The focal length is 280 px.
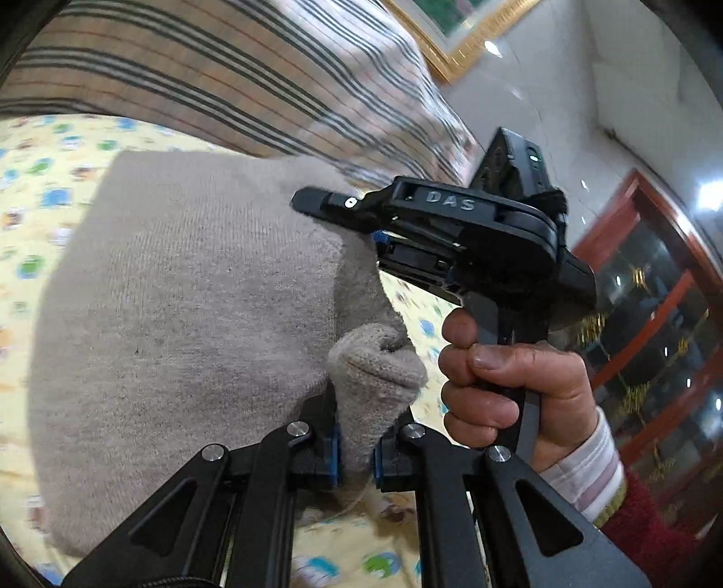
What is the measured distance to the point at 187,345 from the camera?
0.340 ft

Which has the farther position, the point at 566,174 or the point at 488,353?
the point at 566,174

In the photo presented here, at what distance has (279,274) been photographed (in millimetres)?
134

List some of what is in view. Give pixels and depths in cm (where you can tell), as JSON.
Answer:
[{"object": "wooden glass cabinet", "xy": [655, 317]}, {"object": "beige knitted garment", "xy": [181, 308], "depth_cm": 10.8}]

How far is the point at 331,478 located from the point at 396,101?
606mm

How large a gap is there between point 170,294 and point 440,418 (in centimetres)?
28.7

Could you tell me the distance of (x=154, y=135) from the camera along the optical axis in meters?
0.241

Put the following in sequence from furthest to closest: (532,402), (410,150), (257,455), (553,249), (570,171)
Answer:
(570,171)
(410,150)
(532,402)
(553,249)
(257,455)

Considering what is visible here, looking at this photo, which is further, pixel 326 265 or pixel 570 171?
pixel 570 171

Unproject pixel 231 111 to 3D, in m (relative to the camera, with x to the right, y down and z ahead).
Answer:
(-0.187, -0.287, 0.313)

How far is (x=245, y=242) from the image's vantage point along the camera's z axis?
12.7cm

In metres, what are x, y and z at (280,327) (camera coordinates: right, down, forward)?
(-0.035, 0.011, 0.127)

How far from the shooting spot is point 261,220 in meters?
0.136

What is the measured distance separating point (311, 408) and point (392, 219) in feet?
0.296

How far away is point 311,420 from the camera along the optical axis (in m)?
0.088

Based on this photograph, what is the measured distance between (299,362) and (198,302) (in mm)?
54

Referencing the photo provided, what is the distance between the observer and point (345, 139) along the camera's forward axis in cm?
45.7

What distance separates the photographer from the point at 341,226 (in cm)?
15.7
